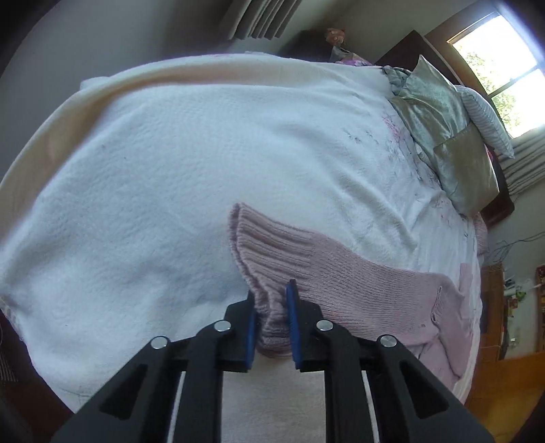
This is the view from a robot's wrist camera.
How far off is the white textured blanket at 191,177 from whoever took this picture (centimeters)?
13.4 cm
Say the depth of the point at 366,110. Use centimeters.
35.3 cm
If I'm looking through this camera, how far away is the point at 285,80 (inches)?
9.7 in
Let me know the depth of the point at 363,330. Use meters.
0.185 m
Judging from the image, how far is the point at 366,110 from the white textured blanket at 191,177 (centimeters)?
39.8 cm
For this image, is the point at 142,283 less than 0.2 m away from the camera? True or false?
True
